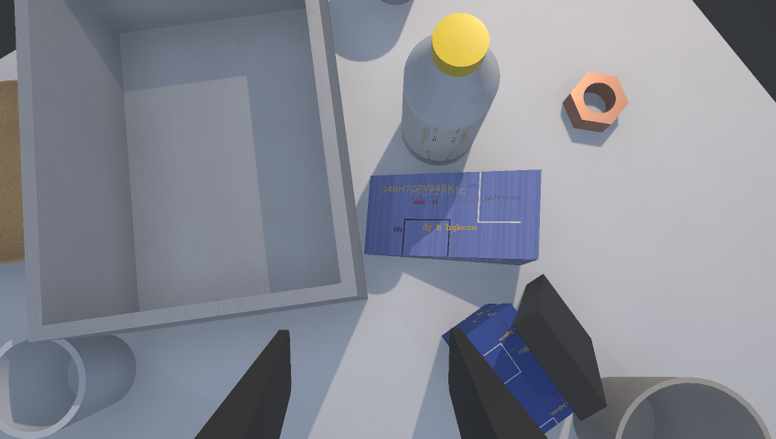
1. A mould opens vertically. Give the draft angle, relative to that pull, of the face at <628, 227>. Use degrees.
90°
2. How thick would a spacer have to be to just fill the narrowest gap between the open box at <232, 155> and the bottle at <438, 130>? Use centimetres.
4 cm
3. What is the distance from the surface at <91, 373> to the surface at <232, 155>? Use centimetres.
18 cm
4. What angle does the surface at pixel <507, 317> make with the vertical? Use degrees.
90°
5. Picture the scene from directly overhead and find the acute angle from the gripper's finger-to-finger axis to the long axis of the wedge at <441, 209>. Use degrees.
5°
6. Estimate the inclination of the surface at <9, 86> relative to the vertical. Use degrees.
26°
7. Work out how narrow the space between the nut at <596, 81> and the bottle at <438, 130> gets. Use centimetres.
7 cm
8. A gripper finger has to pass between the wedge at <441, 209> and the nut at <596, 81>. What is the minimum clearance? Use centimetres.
6 cm
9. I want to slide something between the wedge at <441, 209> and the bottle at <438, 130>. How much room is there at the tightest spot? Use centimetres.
1 cm
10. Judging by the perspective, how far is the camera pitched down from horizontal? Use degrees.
81°
